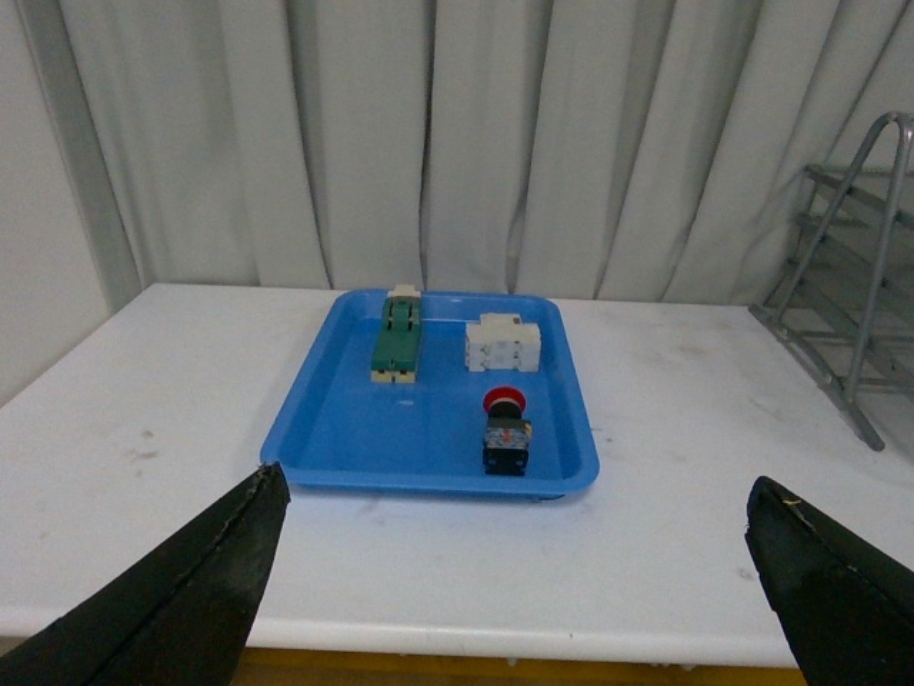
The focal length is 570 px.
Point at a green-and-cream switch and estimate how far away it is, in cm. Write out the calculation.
Position in the image: (399, 336)
Endpoints: (379, 332), (420, 337)
Size in pixels = √((420 − 379)² + (337 − 332)²) = 41 px
Physical size ≈ 4.4 cm
Depth = focal length × physical size / size in pixels = 570 × 4.4 / 41 = 61.2 cm
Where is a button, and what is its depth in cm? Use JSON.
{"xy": [503, 433], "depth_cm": 46.8}
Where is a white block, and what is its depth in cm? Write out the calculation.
Position in the image: (503, 346)
Endpoints: (466, 343), (540, 343)
Size in pixels = 540 − 466 = 74 px
Physical size ≈ 7.7 cm
Depth = focal length × physical size / size in pixels = 570 × 7.7 / 74 = 59.3 cm
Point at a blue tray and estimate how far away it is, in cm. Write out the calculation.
Position in the image: (372, 430)
Endpoints: (294, 384), (582, 399)
Size in pixels = √((582 − 294)² + (399 − 384)²) = 288 px
Physical size ≈ 26.1 cm
Depth = focal length × physical size / size in pixels = 570 × 26.1 / 288 = 51.7 cm
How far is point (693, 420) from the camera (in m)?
0.545
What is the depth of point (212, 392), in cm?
56.3
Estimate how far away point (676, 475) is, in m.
0.480
